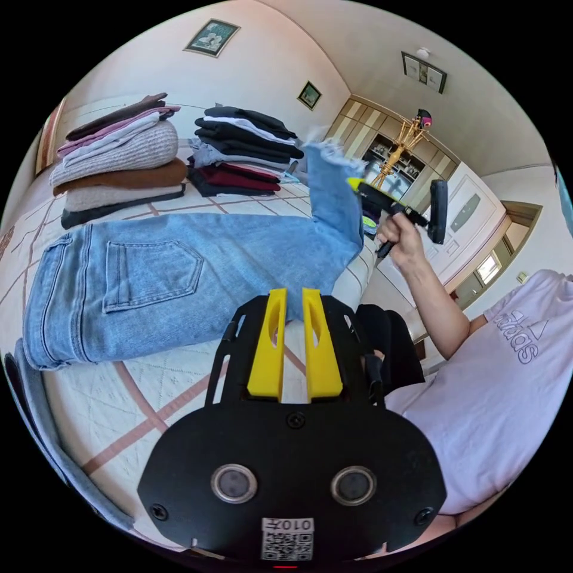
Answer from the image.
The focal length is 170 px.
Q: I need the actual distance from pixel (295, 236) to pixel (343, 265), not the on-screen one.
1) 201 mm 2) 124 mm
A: 1) 201 mm
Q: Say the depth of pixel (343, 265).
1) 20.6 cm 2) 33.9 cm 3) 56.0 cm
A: 3) 56.0 cm
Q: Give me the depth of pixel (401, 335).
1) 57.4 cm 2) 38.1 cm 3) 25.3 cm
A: 1) 57.4 cm
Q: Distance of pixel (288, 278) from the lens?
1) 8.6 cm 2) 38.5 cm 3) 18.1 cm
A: 2) 38.5 cm
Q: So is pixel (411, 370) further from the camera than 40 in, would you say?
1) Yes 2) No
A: 2) No
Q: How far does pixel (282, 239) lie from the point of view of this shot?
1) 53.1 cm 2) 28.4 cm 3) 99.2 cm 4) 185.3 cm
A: 1) 53.1 cm
